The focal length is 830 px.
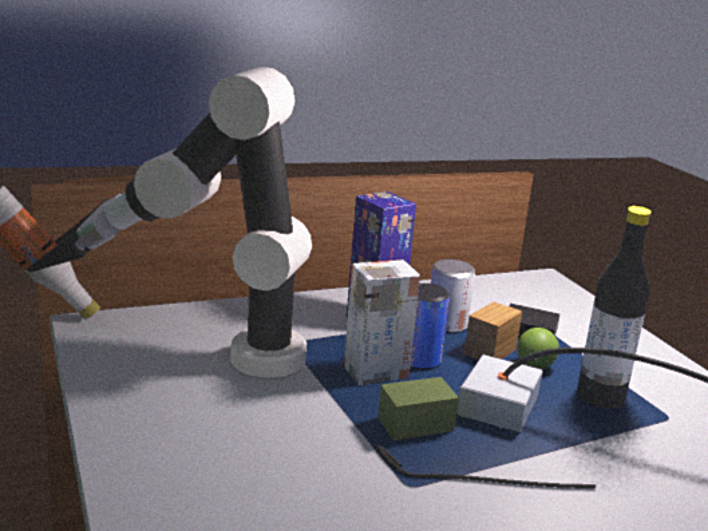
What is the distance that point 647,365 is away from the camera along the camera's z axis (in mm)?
1350

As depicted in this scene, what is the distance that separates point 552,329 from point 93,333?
0.735 metres

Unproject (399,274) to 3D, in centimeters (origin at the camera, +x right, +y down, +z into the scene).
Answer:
(6.6, 1.4, 119.0)

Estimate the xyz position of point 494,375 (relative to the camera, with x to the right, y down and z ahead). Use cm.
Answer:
(20.3, 15.9, 118.7)

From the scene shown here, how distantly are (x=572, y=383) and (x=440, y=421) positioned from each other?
0.276 m

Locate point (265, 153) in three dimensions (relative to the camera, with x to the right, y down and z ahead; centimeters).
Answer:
(-11.8, -15.2, 113.7)

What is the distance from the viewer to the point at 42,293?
1.506 meters

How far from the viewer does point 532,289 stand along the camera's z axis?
63.88 inches

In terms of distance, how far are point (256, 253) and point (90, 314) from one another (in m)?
0.345

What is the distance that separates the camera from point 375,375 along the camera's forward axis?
1.232 meters

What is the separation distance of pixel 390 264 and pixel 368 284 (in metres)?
0.072

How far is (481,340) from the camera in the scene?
1.315 m

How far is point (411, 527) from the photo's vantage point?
0.944 m

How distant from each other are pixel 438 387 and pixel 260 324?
278 mm

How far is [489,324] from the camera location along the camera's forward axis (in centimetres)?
129.7

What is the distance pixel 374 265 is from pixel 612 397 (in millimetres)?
405

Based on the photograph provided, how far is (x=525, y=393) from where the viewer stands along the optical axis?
3.747 feet

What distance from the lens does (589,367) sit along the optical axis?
120.6cm
